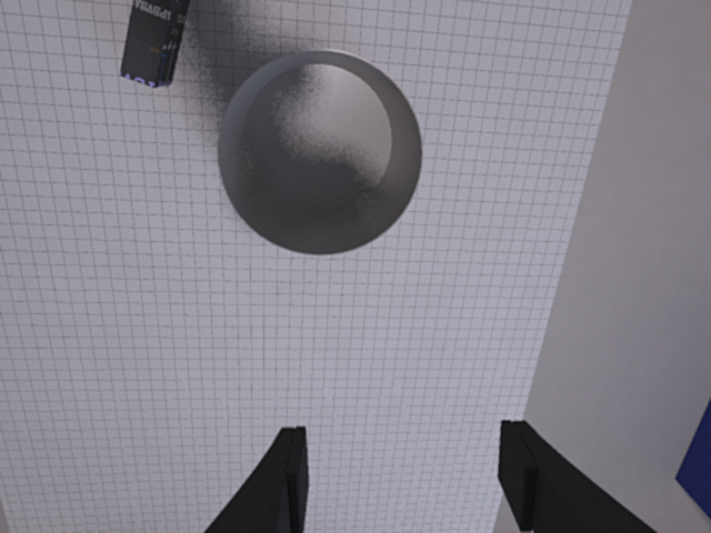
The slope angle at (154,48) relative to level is 1 degree.
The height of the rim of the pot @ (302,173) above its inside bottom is 2.6 inches.
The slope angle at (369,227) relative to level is 85 degrees.
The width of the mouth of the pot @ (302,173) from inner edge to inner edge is 5.6 inches.
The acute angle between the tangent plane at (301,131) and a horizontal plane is 0 degrees.
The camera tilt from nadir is 25 degrees.
